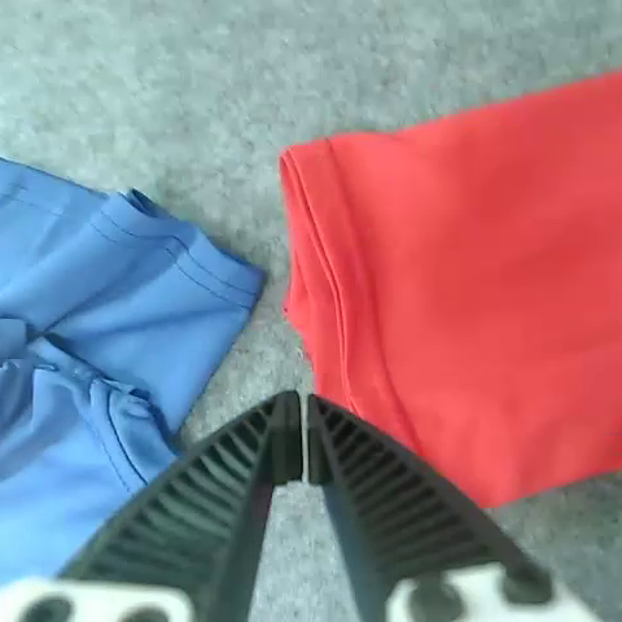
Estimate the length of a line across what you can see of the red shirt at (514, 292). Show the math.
Actual size: about 15.0 cm
Edges: (469, 111), (562, 483)
Apparent size = sqrt((562 - 469)^2 + (483 - 111)^2) = 383 px
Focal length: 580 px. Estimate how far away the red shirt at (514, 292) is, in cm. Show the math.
Distance from the camera = focal length * actual size / apparent size = 580 * 15.0 / 383 = 22.7 cm
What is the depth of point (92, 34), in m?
0.311
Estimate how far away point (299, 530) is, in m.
0.255
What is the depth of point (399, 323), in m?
0.230
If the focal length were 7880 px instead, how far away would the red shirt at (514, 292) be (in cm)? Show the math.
Distance from the camera = focal length * actual size / apparent size = 7880 * 15.0 / 383 = 308.6 cm
